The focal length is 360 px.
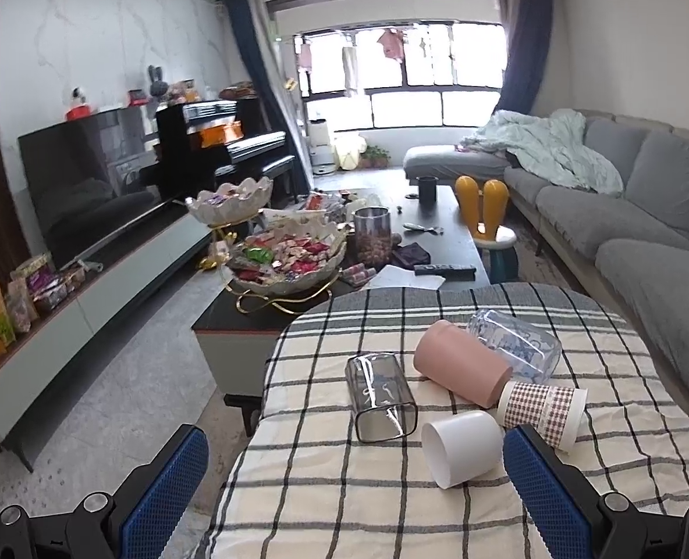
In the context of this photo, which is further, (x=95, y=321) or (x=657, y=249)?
(x=95, y=321)

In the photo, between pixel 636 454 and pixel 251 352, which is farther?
pixel 251 352

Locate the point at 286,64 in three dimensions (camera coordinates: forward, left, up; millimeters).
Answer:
(3778, 720, 2668)

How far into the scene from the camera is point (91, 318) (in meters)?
1.289

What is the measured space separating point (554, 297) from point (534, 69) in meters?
3.187

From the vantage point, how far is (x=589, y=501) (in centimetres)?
5.5

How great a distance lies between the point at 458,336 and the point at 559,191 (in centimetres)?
154.1

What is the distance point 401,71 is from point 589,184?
3.180 meters

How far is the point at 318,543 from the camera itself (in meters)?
0.259

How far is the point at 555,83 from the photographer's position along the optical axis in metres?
2.596

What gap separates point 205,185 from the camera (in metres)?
2.333

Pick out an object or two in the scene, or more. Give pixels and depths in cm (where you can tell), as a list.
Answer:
- checked paper cup (545,410): 30.2 cm
- checked tablecloth (359,558): 24.2 cm
- clear square glass (380,399)
- pink cup (461,360): 38.6 cm
- white cup (461,448): 27.7 cm
- dark coffee table (441,234): 114.0 cm

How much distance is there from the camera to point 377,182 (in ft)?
12.086

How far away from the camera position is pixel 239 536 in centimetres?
26.7

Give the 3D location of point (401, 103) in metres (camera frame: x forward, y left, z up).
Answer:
(4.249, -0.713, 2.337)

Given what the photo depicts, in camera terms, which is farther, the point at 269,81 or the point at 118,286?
the point at 269,81

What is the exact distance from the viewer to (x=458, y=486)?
297 millimetres

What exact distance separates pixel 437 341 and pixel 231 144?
2.316 meters
